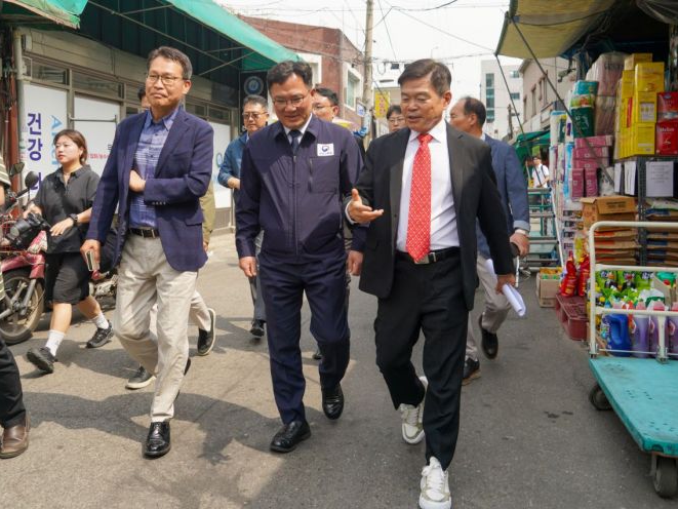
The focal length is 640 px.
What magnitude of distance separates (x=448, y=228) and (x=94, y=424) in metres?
2.62

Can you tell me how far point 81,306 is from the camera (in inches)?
233

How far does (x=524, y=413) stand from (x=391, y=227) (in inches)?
73.4

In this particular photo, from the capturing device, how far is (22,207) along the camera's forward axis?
7887 millimetres

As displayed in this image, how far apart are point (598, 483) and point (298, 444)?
5.37 feet

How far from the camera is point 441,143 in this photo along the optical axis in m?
3.21

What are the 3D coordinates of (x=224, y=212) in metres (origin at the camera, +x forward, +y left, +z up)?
(17.20, 3.07, 1.11)

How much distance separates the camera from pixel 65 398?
4.64 metres

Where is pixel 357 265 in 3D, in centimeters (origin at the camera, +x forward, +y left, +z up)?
(348, -10, -6)

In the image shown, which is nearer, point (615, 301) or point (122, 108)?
point (615, 301)

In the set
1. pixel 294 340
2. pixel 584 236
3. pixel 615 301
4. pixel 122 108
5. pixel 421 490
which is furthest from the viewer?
pixel 122 108

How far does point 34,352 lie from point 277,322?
8.15 ft

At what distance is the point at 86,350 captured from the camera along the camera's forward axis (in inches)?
237

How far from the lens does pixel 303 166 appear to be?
372 centimetres

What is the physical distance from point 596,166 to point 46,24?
25.0 feet

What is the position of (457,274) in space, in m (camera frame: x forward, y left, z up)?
(3.19, -0.59, -0.10)

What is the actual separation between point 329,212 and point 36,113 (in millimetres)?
7877

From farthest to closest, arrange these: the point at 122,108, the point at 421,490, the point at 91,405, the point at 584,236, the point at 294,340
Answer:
1. the point at 122,108
2. the point at 584,236
3. the point at 91,405
4. the point at 294,340
5. the point at 421,490

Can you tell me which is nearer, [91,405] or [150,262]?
[150,262]

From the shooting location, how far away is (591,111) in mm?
8481

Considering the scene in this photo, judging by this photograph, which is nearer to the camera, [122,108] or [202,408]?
[202,408]

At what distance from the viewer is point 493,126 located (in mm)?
68603

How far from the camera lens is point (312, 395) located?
4671 mm
